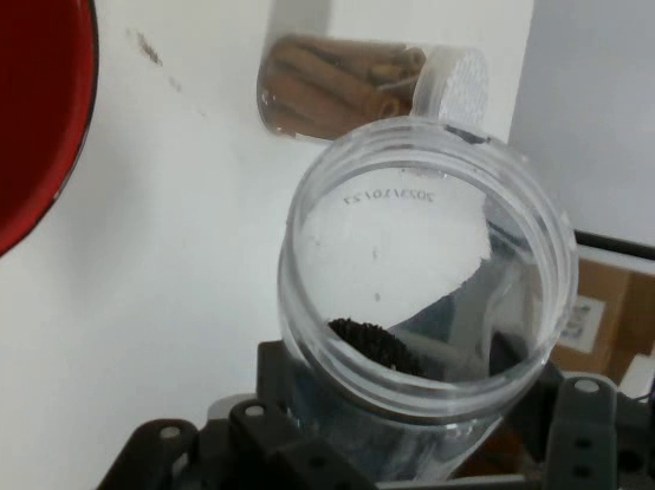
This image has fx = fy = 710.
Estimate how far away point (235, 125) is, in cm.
42.1
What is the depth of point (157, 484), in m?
0.121
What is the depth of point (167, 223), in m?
0.394
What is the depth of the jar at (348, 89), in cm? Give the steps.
Actual size ≈ 13.2 cm
Endpoints: (258, 82), (486, 100)
Size in the image = √((486 - 258)² + (100 - 82)²) = 229 px
Distance = focal length × actual size / size in the image = 710 × 13.2 / 229 = 40.9 cm
